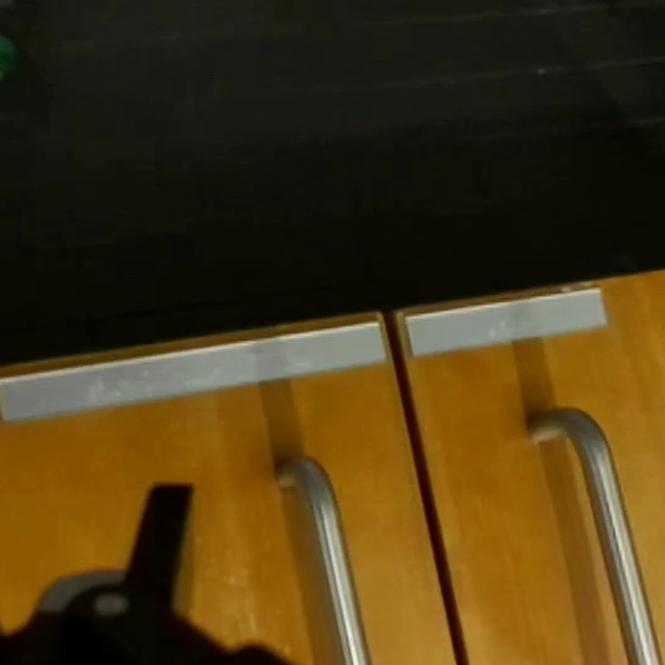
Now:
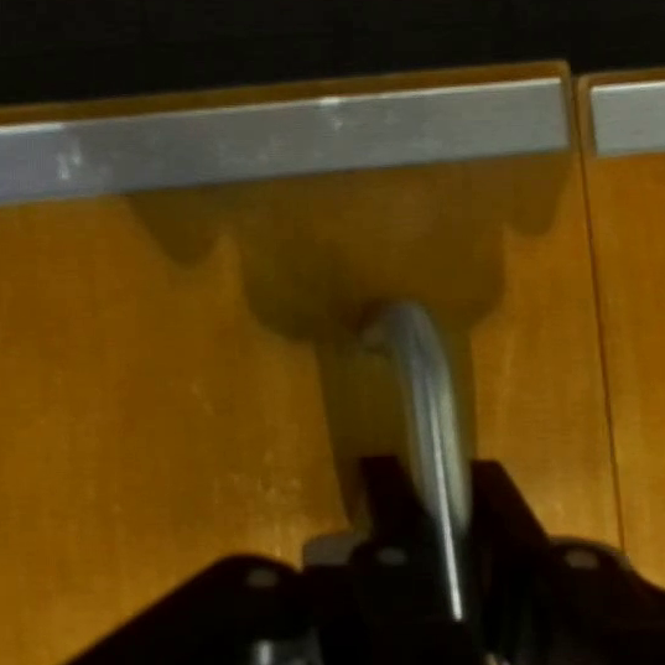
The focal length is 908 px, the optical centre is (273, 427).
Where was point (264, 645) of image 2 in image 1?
on the gripper
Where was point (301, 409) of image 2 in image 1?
[246, 527]
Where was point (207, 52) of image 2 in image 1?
[121, 251]
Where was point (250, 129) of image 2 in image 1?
[201, 357]
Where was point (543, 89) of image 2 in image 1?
[376, 321]
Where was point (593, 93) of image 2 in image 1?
[407, 320]
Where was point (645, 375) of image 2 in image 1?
[456, 489]
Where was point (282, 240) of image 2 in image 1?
[226, 423]
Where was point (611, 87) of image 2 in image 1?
[416, 316]
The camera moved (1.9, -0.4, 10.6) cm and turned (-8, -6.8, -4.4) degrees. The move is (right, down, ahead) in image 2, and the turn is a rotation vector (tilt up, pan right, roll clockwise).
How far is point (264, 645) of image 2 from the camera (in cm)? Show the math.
Same point in image 1: it moves with the camera, so can't triangulate
Estimated depth ≈ 11.2 cm
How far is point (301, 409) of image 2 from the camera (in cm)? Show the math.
Same point in image 1: (246, 527)
Lens distortion: small
With the camera's turn undone = (246, 527) rotated by (8, 6.8, 4.4) degrees = (351, 402)
Parallax in x = 351 - 301 = 50 px
Pixels from centre = 351 - 273 = 78 px
Depth = (focal length * move right - pixels from centre * move ahead) / parallax = (908 * 1.9 - 78 * 10.6) / 50 = (1725.2 - 826.8) / 50 = 898.4 / 50 = 18.0 cm
